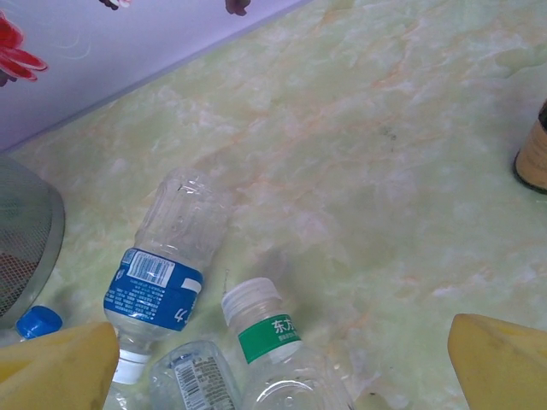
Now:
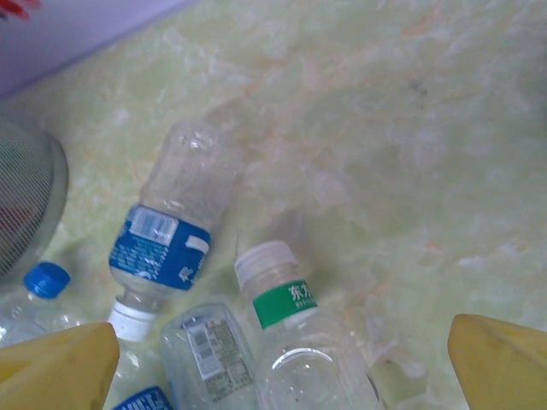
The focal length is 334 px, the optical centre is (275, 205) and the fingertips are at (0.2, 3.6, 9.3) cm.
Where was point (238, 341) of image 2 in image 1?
[226, 378]
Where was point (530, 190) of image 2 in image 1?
[493, 223]
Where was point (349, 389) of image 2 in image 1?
out of view
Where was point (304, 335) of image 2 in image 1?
[288, 368]
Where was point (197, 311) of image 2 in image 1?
[185, 348]
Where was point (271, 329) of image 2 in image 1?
[256, 363]
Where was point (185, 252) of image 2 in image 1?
[179, 293]
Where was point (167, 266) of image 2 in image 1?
[164, 308]
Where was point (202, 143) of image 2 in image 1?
[195, 189]
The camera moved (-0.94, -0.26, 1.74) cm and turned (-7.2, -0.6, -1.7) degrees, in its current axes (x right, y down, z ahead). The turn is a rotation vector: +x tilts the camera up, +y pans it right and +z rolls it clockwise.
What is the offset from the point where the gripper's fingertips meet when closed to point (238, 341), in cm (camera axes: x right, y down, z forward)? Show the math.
In image 1: (226, 378)
Lens distortion: small, but there's too little parallax to triangulate reliably
Estimated depth ≈ 20.9 cm
Right of the camera = (x - centre x) * depth / focal length = (238 - 275) * 20.9 / 334 = -2.3 cm
Down from the camera = (y - centre y) * depth / focal length = (341 - 205) * 20.9 / 334 = 8.5 cm
Offset = (right, down, depth) - fingertips = (-2.3, 8.5, 20.9) - (0.2, 3.6, 9.3) = (-2.5, 4.9, 11.6) cm
Between the fingers? no
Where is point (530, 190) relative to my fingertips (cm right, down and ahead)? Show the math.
In image 1: (493, 223)
Lens distortion: small
Corrected for the turn = (493, 223) rotated by (7.2, 0.6, 1.7) degrees = (498, 188)
Shift in x = 498 - 530 = -32 px
Pixels from centre = 498 - 275 = 223 px
Depth = (focal length * move right - pixels from centre * move ahead) / shift = (334 * (-0.94) - 223 * 1.74) / (-32) = (-313.96 - 388.02) / (-32) = -701.98 / (-32) = 21.9 cm
Right of the camera ≈ 16.9 cm
Down from the camera ≈ -1.0 cm
Offset = (right, down, depth) - fingertips = (16.9, -1.0, 21.9) - (0.2, 3.6, 9.3) = (16.7, -4.6, 12.6) cm
Between the fingers? no
